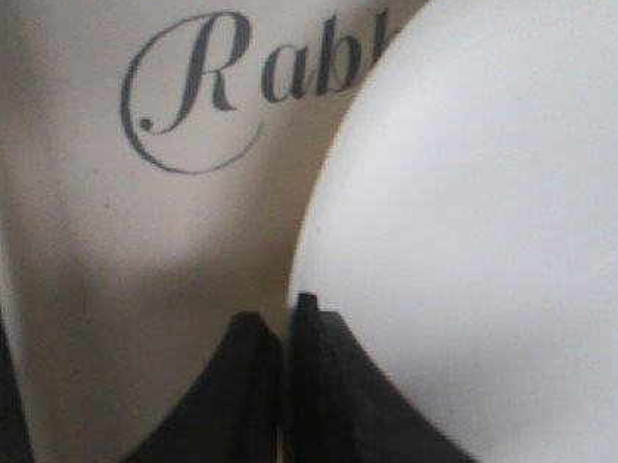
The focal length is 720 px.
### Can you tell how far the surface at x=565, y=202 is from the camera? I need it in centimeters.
17.7

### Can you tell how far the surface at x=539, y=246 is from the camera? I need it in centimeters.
17.4

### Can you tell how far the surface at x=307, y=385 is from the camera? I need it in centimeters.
11.1

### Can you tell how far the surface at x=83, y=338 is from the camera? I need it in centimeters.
13.2

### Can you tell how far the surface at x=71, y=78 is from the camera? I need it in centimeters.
13.5

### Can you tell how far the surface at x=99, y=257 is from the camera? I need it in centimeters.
13.4

